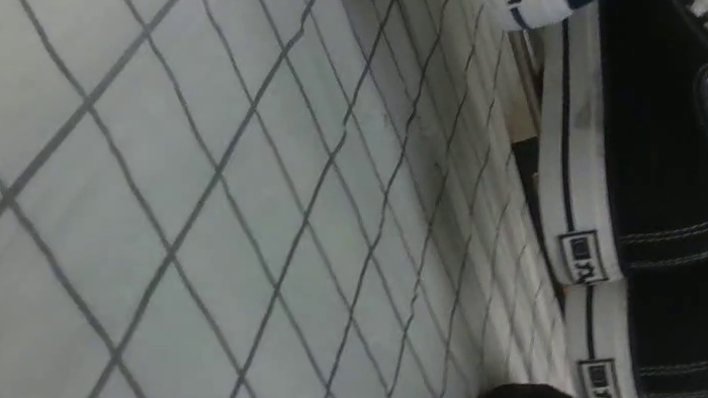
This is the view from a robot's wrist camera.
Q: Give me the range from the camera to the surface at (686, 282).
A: 400 millimetres
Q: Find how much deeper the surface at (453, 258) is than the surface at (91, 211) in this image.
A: 287 millimetres
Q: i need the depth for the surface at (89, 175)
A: 225 millimetres
